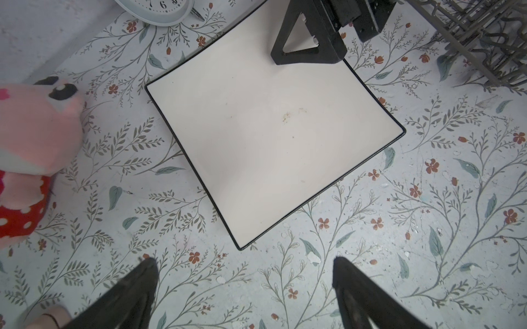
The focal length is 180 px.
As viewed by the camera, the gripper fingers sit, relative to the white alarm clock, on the right.
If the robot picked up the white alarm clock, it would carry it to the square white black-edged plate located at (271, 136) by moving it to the right in the frame.
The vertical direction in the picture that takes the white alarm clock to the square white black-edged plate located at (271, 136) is down.
